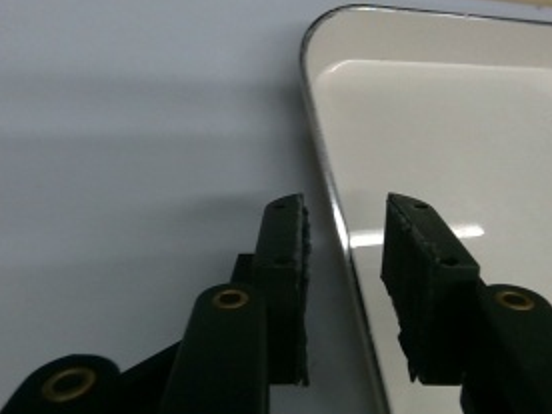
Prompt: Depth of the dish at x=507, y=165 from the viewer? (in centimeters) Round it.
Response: 16 centimeters

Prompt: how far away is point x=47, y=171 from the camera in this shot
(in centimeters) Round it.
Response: 12 centimeters

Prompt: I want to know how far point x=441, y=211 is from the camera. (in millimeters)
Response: 145 millimeters

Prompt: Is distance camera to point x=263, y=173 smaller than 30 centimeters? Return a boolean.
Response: true

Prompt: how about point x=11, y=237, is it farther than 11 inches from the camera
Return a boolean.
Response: false

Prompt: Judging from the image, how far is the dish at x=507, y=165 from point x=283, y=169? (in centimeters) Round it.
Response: 9 centimeters

